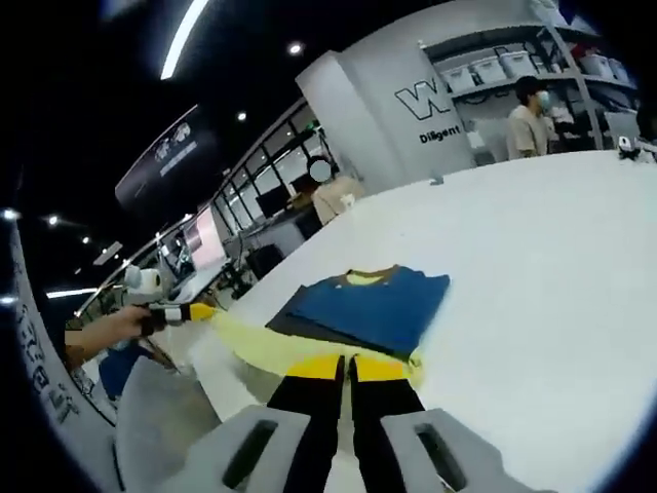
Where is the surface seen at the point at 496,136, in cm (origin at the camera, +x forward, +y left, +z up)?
(139.4, -145.6, 113.1)

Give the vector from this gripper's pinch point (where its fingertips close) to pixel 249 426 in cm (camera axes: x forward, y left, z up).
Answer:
(-8.1, 3.9, 0.3)

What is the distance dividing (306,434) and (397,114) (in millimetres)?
2962

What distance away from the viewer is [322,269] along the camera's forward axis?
61.1 cm

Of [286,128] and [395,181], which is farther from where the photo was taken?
[286,128]

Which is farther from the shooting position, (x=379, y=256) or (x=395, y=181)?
(x=395, y=181)

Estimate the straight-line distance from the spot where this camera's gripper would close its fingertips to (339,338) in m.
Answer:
0.194

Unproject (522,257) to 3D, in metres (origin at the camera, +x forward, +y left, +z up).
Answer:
(0.265, -0.299, 0.000)

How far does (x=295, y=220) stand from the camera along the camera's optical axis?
7.743 feet

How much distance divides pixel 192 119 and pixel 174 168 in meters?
0.215

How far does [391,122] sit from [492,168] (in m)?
2.128

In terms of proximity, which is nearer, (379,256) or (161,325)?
(161,325)

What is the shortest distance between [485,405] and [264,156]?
5227 mm

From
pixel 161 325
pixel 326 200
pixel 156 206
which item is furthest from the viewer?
pixel 326 200

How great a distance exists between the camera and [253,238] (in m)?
2.953

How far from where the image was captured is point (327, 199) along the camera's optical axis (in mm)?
1868

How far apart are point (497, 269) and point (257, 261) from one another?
9.117ft

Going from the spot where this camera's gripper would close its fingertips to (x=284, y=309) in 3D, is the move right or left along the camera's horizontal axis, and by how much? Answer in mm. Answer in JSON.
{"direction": "left", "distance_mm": 138}

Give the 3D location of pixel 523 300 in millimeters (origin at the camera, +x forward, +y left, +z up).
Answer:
(207, -241, -57)

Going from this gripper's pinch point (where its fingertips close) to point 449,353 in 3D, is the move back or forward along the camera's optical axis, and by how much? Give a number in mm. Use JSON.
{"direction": "forward", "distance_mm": 87}

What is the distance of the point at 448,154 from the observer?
2.202m

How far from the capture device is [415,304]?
30.7cm

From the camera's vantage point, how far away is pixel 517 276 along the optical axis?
242 millimetres

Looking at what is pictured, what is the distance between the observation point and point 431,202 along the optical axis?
677mm

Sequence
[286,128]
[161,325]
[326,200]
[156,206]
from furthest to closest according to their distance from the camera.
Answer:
[286,128] > [326,200] > [156,206] > [161,325]

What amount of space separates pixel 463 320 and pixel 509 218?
0.303 meters

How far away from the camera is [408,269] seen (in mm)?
396
